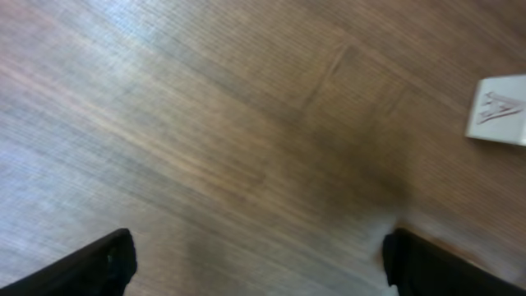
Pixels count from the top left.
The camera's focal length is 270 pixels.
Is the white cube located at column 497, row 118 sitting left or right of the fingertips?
Right
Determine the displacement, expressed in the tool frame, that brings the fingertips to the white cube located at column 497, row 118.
11.2 cm right, 3.0 cm up, 4.8 cm forward
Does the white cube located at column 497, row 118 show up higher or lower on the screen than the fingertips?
Higher
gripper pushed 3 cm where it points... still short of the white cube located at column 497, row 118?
Yes
